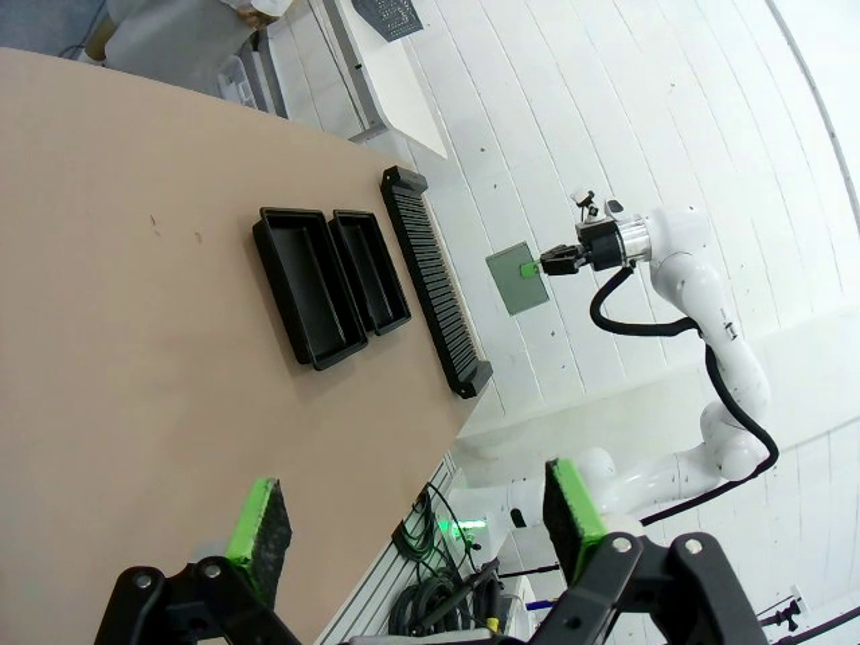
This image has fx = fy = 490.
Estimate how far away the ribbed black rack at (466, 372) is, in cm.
95.8
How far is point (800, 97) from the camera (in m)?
1.536
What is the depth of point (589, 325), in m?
2.003
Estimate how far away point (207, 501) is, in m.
0.349
